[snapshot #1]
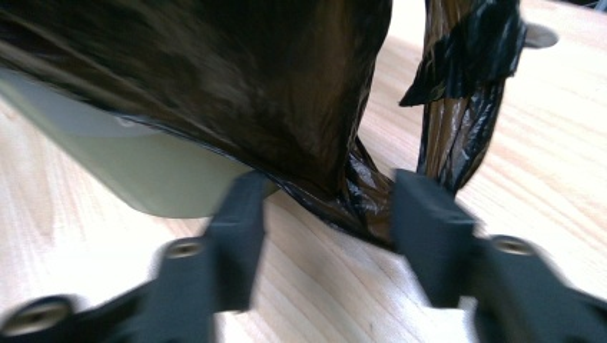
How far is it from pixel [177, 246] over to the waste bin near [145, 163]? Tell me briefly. Best guess: 0.087 m.
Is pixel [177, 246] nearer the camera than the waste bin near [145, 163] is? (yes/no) yes
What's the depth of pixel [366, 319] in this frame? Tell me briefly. About 0.141 m.
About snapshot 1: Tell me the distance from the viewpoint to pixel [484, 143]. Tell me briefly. The depth is 0.093 m.
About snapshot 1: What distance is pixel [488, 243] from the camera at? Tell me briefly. Approximately 0.066 m.
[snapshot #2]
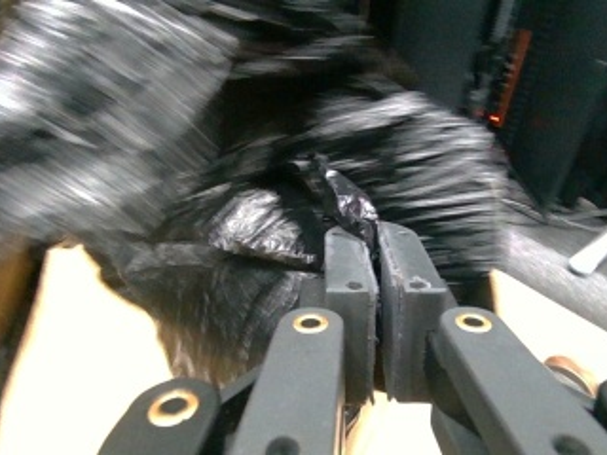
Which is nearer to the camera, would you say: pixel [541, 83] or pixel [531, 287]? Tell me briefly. It looks like pixel [531, 287] is nearer.
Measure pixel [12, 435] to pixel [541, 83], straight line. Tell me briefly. ~1.987 m
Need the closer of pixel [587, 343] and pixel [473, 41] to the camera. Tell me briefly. Pixel [587, 343], it seems.
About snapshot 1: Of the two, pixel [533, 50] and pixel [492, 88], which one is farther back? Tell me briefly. Pixel [533, 50] is the more distant one.
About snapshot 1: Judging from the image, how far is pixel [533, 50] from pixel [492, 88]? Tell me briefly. The distance is about 0.251 m.
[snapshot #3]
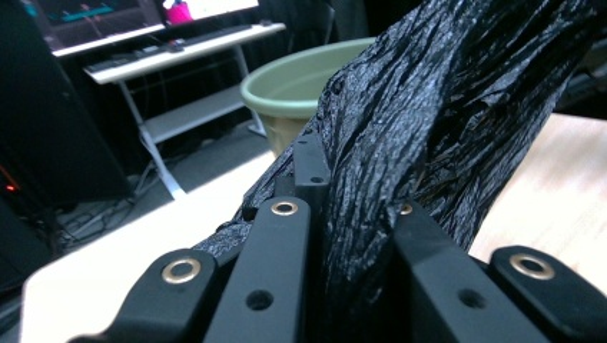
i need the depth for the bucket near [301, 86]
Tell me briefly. About 0.400 m.
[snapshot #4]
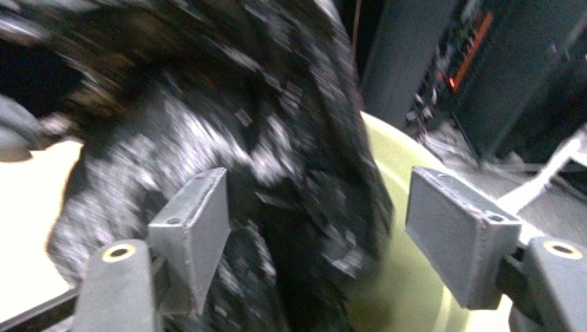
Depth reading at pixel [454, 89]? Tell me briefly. Somewhere near 1.876 m.
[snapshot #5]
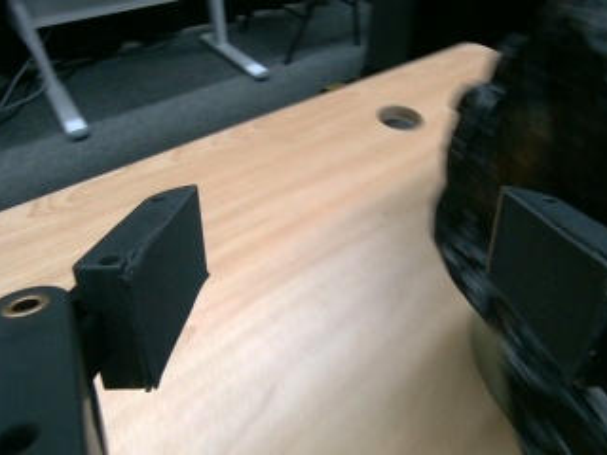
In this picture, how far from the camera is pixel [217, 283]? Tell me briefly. The depth is 0.290 m.
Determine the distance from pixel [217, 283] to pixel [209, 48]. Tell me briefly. Around 2.013 m, point to point.
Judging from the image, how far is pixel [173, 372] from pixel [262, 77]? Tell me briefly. About 1.751 m, straight-line.
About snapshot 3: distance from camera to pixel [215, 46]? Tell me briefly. About 1.624 m from the camera.
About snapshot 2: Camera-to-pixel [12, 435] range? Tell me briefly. It's about 0.293 m away.
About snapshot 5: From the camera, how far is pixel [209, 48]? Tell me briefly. 2.036 m or so.
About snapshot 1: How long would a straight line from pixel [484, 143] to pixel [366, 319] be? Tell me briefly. roughly 0.093 m
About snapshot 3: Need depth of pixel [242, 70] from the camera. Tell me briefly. Looks like 2.121 m.
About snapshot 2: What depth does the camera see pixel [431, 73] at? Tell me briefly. Depth: 1.510 m.
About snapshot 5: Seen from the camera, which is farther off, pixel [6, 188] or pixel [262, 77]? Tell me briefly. I'd go with pixel [262, 77].
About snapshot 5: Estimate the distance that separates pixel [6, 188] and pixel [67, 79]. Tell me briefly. Roughly 0.702 m in a straight line.
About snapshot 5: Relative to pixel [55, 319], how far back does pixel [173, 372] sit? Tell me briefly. Something like 0.181 m.
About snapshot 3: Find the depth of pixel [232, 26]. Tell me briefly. The camera is 2.000 m from pixel [232, 26].
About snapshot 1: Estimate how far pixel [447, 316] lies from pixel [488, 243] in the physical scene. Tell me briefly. Estimated: 0.092 m.
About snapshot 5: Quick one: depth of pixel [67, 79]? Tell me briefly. Its depth is about 1.787 m.
